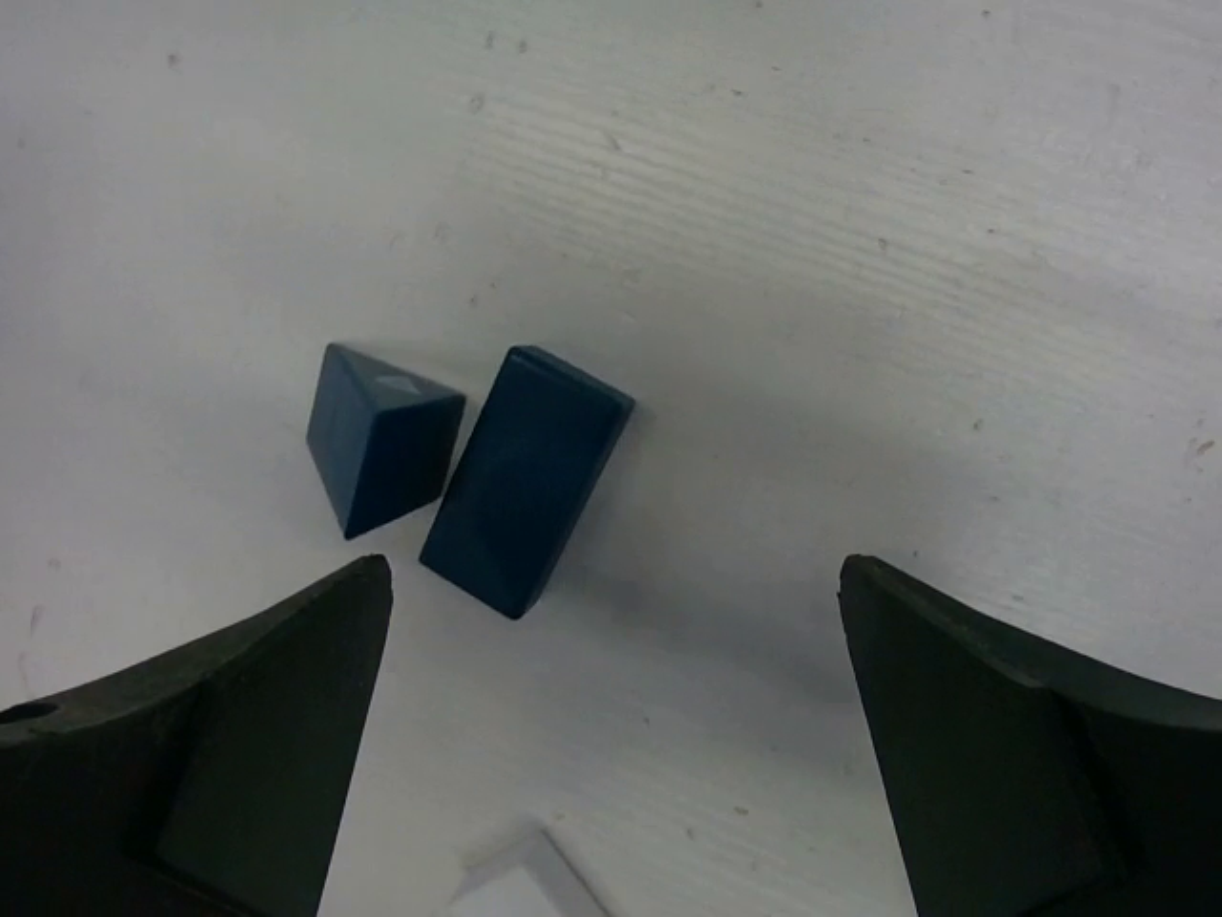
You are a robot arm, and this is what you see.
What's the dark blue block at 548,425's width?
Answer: Roughly 1.2in.
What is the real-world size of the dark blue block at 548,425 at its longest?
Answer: Roughly 2.4in.
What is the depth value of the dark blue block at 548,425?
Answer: Roughly 6.7in.
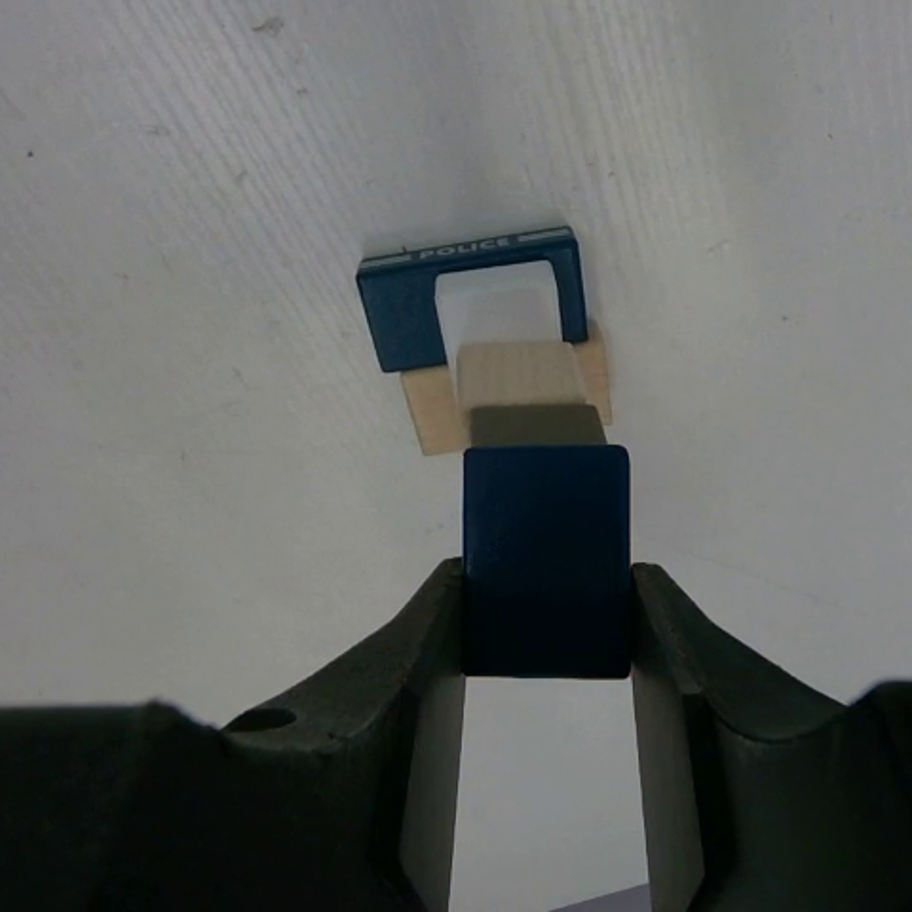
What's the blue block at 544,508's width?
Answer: Roughly 1.1in.
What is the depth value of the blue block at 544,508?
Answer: Roughly 5.2in.
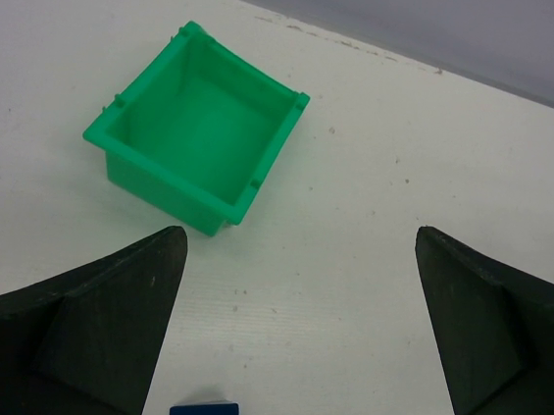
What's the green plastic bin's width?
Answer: Roughly 4.8in.
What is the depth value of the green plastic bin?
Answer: Roughly 14.7in.
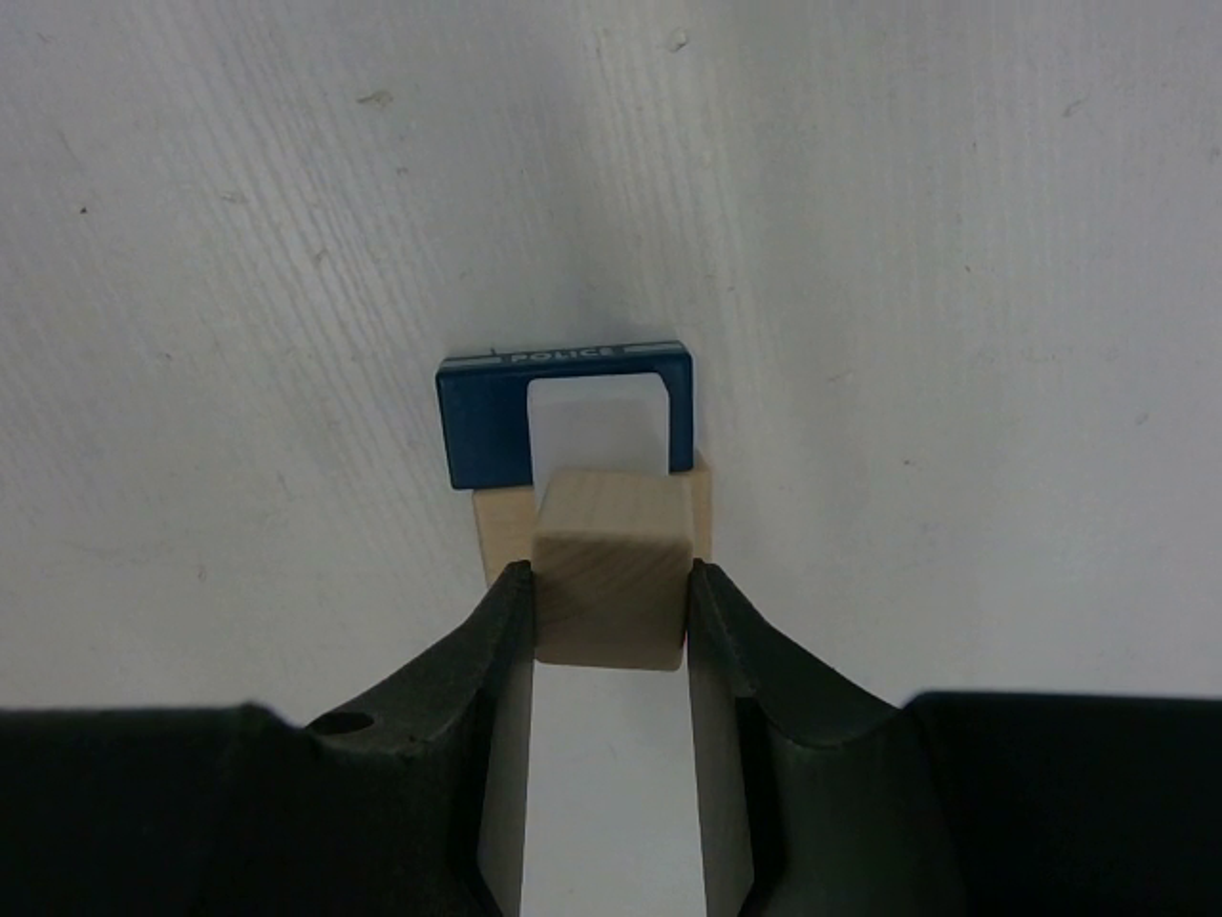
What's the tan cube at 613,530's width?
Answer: Roughly 1.1in.
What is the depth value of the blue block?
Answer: Roughly 6.7in.
